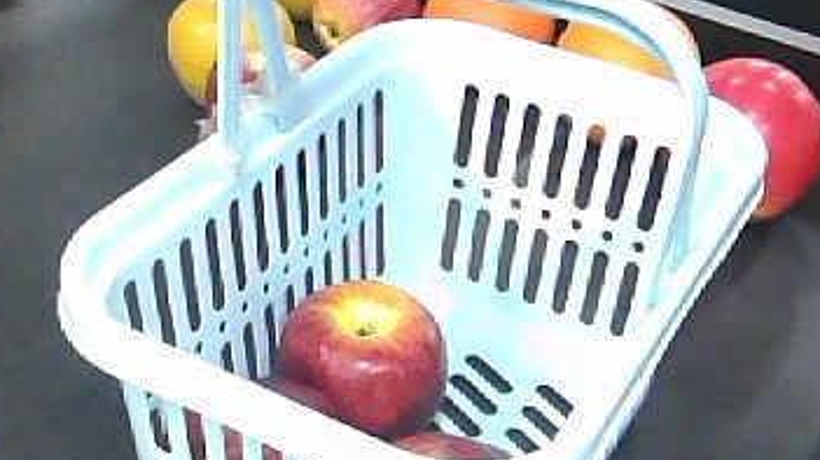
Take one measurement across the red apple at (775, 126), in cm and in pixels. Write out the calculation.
True size ~ 8.8 cm
Edges: (752, 57), (800, 199)
Size in the image = sqrt((800 - 752)**2 + (199 - 57)**2) = 150 px
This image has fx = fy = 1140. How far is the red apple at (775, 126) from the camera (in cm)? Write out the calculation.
Depth = focal length * true size / size in the image = 1140 * 8.8 / 150 = 66.9 cm
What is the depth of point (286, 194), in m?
0.499
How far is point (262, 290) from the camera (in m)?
0.510
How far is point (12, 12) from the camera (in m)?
0.857
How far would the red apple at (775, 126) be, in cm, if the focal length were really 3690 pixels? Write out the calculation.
Depth = focal length * true size / size in the image = 3690 * 8.8 / 150 = 216.5 cm
